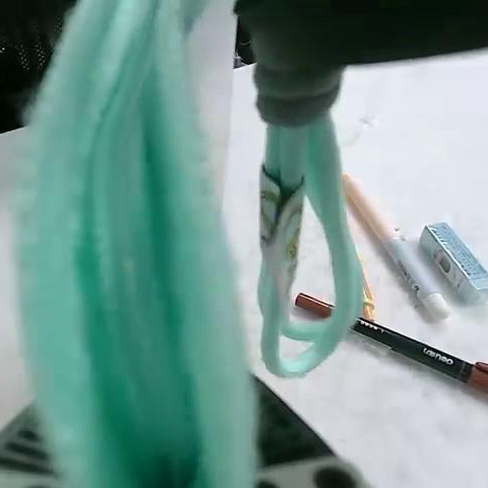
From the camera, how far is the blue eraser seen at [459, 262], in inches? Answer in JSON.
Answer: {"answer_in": 11.5}
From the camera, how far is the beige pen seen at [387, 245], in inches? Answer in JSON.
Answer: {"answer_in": 12.6}
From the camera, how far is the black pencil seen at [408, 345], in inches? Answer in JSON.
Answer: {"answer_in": 10.1}
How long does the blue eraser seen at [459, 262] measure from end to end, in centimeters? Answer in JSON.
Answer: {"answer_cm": 6.1}
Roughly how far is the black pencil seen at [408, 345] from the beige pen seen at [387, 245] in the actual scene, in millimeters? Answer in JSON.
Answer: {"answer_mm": 84}
